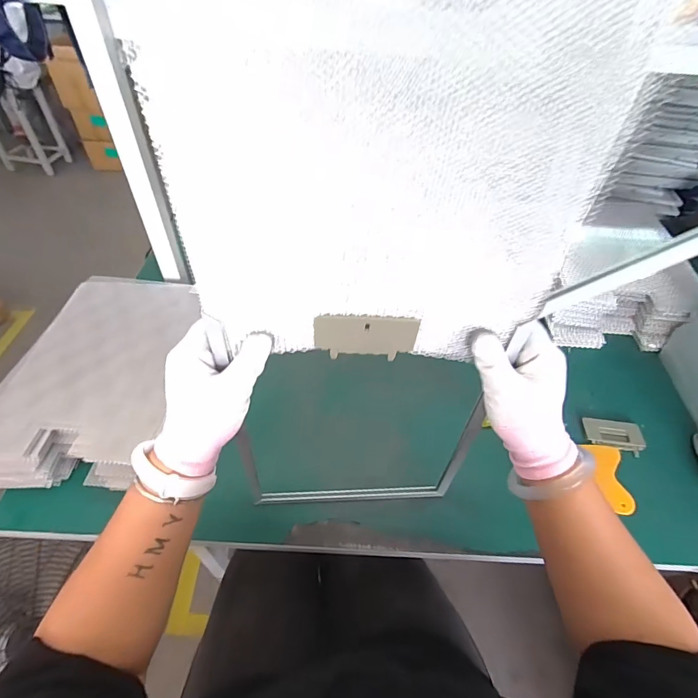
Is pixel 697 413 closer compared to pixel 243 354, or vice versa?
pixel 243 354

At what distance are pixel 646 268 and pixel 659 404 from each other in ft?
1.771

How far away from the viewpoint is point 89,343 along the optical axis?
0.620 meters

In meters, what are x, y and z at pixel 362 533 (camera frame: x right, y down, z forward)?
(0.017, 0.241, 0.534)

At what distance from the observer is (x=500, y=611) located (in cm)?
108.5

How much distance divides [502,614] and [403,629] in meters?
0.645

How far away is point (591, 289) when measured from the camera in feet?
0.938

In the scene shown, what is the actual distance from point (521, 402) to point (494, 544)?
0.270 meters

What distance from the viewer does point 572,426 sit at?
640mm

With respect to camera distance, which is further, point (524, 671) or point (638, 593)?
point (524, 671)

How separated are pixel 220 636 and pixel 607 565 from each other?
537 mm

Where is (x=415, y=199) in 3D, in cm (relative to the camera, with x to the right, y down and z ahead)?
(12.3, -27.9, 76.4)

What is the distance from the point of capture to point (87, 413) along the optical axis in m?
0.546

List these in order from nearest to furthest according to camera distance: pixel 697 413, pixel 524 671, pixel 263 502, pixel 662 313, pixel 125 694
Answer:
pixel 125 694, pixel 263 502, pixel 697 413, pixel 662 313, pixel 524 671

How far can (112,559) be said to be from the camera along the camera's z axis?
32.9cm

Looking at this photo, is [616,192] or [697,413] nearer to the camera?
[697,413]

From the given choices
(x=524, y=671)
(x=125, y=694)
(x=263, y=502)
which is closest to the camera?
(x=125, y=694)

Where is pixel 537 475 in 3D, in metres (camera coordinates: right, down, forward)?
(0.160, 0.108, 0.346)

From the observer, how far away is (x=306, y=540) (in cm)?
51.2

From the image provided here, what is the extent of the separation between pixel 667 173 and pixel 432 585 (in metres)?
1.097

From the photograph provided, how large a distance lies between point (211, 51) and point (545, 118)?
1.696 ft

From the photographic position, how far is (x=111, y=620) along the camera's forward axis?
319 millimetres

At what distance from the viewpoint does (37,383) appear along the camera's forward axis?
1.826 feet
